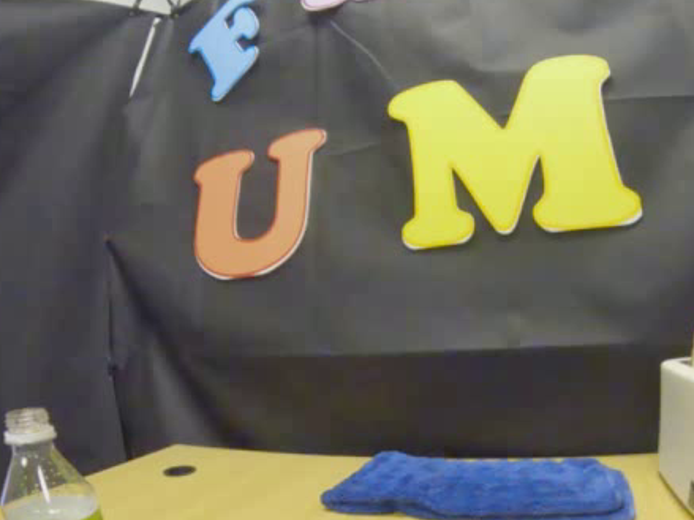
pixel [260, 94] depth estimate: 1033 millimeters
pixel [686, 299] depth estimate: 541 millimeters
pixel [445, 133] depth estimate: 774 millimeters
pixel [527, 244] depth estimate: 677 millimeters
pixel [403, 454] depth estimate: 680 millimeters
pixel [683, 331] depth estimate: 540 millimeters
